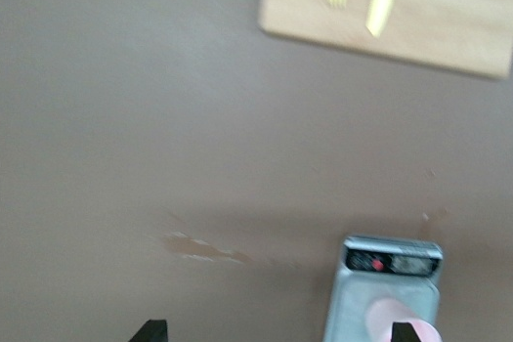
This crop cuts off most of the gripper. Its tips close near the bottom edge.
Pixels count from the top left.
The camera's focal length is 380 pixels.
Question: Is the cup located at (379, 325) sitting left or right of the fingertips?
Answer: right

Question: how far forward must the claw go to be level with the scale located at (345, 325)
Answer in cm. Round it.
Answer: 34

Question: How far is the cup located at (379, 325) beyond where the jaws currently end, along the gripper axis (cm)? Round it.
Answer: 29

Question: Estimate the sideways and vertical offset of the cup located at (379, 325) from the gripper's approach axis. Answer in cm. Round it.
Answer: right: 10, down: 14

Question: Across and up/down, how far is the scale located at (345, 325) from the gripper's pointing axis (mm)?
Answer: right: 65, down: 158

